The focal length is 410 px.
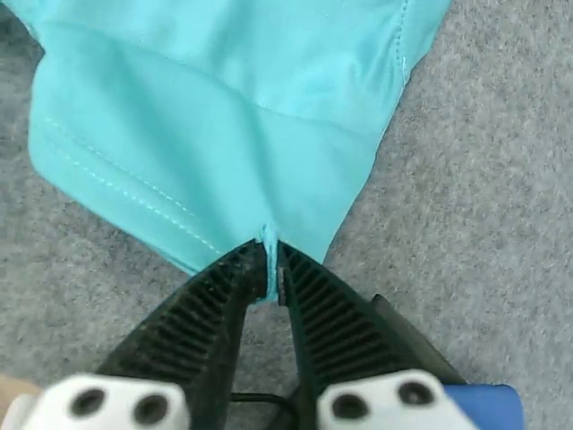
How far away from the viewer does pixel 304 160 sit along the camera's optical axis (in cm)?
20.5

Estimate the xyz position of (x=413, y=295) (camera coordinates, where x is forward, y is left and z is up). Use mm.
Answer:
(250, -81, -53)

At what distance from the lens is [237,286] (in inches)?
4.38

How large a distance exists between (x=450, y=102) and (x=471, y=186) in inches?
2.15

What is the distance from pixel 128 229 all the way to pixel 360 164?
12.1 centimetres

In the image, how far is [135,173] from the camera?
0.17 m

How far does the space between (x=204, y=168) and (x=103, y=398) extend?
0.399 feet

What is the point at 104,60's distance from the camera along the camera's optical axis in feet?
0.55

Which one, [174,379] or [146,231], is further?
[146,231]

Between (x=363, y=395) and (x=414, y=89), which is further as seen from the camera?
(x=414, y=89)

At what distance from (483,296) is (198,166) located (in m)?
0.21

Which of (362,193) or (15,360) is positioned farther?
(362,193)

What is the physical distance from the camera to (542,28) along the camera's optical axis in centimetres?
27.1

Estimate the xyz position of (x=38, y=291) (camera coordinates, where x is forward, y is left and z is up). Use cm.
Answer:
(17.3, 10.3, -3.5)

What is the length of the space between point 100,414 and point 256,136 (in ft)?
0.47

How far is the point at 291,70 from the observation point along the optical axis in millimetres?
204

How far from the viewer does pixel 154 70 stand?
177mm

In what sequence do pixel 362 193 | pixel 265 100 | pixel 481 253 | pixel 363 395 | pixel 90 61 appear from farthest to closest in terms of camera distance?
1. pixel 481 253
2. pixel 362 193
3. pixel 265 100
4. pixel 90 61
5. pixel 363 395

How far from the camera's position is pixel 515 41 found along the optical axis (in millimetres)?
262

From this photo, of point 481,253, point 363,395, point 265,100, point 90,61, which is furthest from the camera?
point 481,253

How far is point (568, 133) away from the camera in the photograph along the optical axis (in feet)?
0.95

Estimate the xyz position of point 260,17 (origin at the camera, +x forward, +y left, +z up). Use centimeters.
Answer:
(19.5, 1.0, 9.2)
